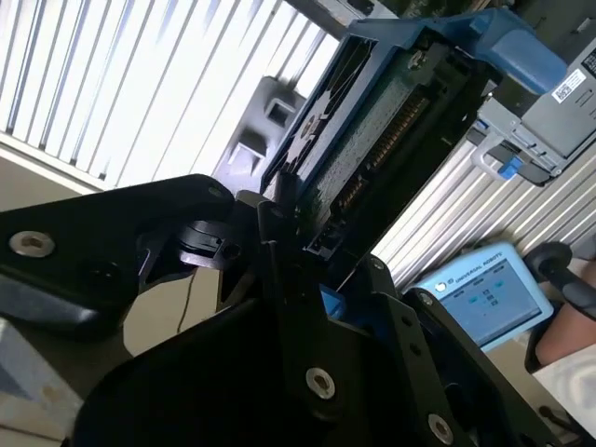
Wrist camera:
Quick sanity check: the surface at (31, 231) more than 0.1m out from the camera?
nope
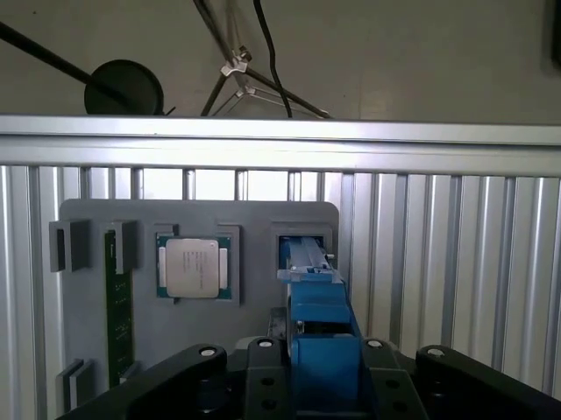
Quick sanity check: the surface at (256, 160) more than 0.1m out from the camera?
yep
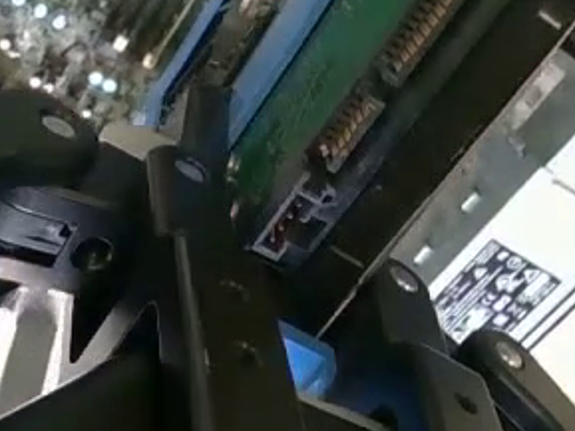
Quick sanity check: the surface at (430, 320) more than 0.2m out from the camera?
nope
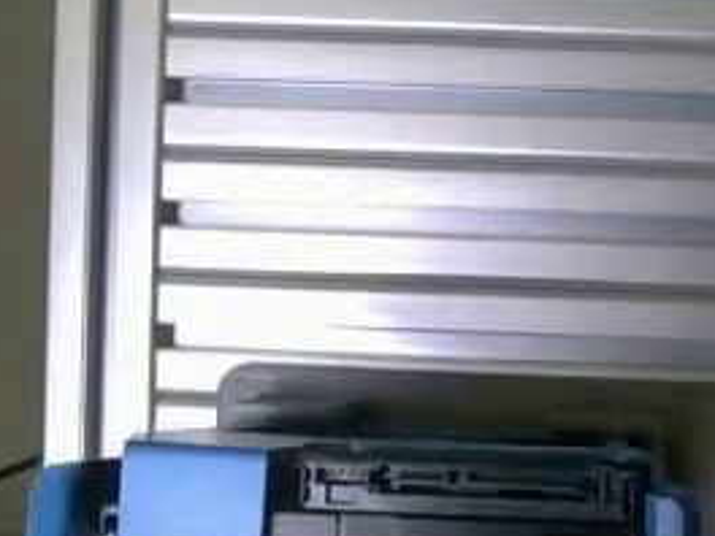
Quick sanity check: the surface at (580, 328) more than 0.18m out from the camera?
yep
